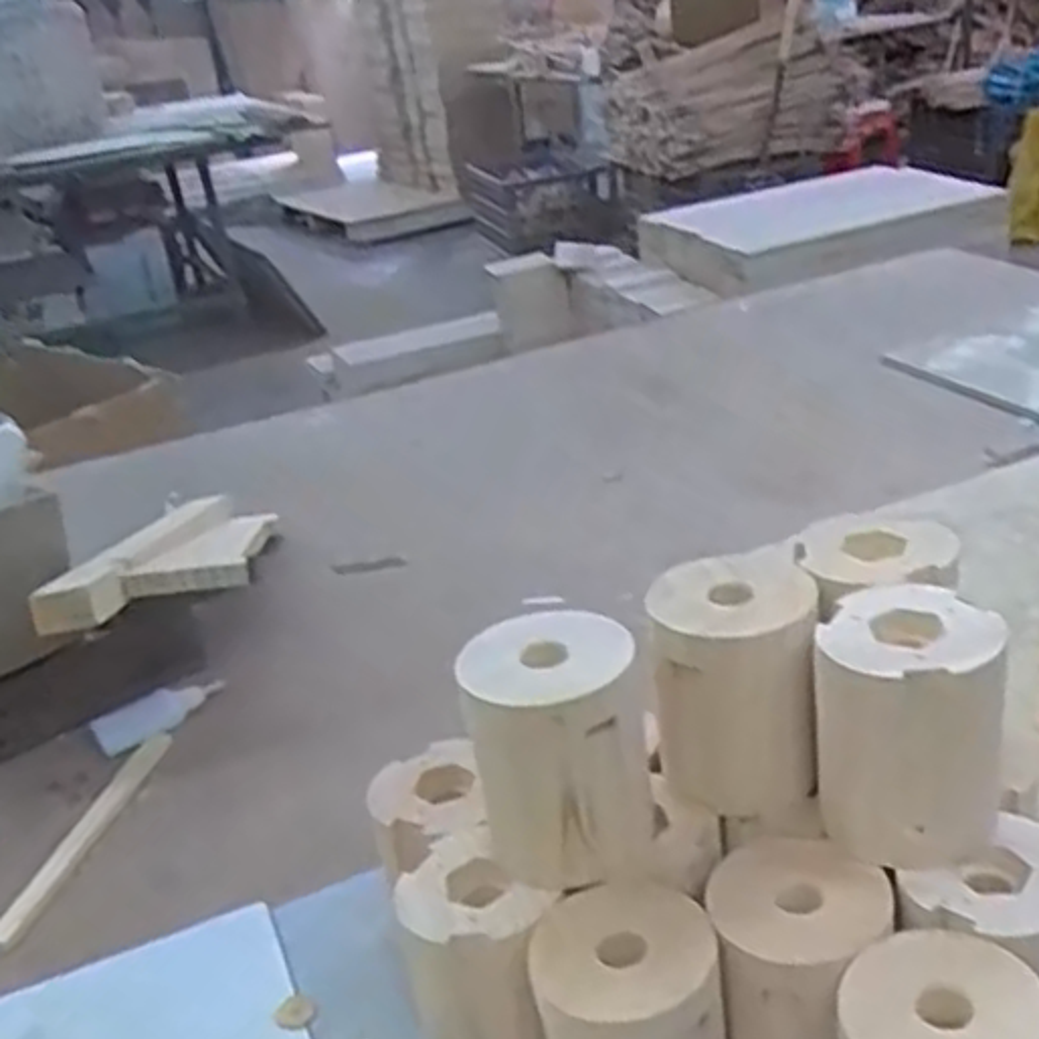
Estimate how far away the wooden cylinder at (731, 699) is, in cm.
58.5
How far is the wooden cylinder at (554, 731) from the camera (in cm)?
54.5
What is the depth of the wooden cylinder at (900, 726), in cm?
53.2
